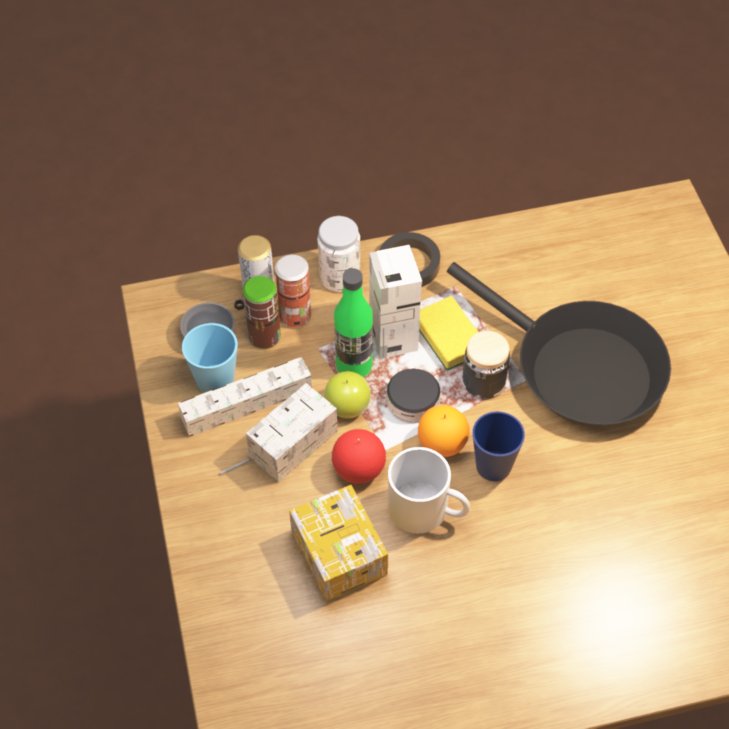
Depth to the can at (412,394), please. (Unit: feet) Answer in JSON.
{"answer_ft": 6.9}

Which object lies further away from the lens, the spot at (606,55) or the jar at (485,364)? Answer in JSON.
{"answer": "spot at (606,55)"}

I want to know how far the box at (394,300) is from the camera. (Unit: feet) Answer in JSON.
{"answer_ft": 6.8}

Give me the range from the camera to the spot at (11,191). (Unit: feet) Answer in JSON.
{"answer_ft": 11.6}

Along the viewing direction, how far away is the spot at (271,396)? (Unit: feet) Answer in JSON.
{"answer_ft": 6.9}

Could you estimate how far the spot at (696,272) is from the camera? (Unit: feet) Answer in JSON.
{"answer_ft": 7.5}

